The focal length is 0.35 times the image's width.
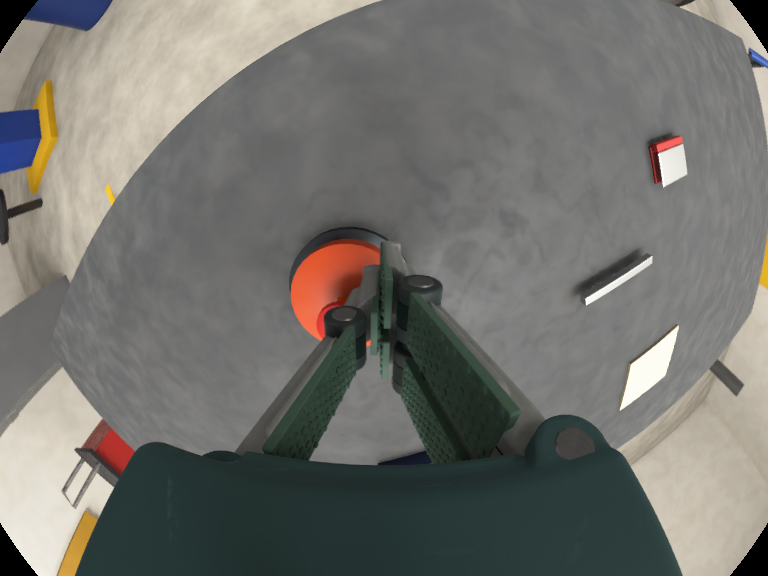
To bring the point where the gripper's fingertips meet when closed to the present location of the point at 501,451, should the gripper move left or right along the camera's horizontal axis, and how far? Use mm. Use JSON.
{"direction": "right", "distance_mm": 31}

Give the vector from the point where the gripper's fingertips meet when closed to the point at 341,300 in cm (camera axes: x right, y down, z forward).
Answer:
(-3.1, 0.6, 3.3)

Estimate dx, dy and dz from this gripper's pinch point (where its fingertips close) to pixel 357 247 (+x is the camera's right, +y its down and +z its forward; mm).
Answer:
(-18, -36, 34)

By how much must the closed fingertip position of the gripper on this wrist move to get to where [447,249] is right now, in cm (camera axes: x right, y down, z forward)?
(6.1, -3.9, 6.7)

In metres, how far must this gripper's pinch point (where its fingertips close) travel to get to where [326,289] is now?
0.059

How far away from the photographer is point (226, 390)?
319 millimetres

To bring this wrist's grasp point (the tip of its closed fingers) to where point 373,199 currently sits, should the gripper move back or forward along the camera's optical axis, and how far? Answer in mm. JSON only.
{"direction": "forward", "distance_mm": 48}

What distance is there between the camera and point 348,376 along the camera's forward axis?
0.370ft

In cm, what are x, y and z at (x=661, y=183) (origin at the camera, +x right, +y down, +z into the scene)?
(36.4, -13.7, 20.2)

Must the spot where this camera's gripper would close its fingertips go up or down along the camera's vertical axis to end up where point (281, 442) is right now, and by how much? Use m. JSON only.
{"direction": "down", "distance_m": 0.038}

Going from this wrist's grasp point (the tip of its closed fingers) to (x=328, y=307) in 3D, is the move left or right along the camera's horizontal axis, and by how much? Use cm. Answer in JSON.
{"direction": "left", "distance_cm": 3.6}

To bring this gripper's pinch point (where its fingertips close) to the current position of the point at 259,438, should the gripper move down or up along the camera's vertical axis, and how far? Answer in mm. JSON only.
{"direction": "down", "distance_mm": 41}

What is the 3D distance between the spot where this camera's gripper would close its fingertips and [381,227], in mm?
82

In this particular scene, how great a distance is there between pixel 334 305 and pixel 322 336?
0.027 meters

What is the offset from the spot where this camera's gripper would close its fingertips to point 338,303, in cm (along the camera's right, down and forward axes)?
(-2.9, 0.7, 1.0)

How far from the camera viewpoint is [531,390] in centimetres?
32.4

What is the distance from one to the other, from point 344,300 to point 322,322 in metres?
0.030

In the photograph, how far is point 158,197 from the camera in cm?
21.1

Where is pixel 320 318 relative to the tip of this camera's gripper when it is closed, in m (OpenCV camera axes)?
(-0.042, 0.017, 0.011)
